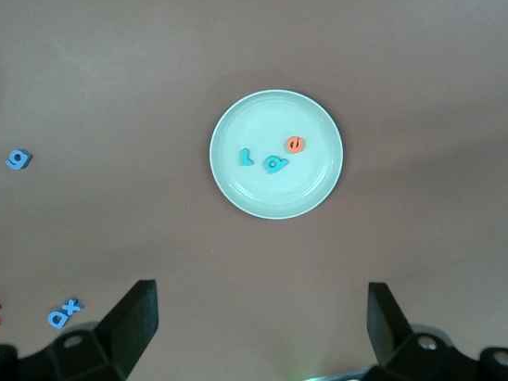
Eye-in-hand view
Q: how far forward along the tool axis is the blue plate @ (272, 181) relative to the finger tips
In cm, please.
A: 40.4 centimetres.
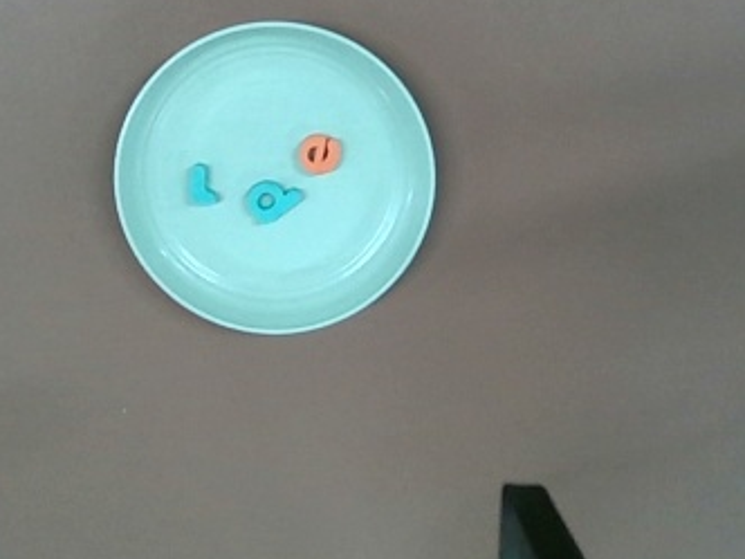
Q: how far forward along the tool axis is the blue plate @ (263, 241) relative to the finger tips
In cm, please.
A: 40.7 centimetres.
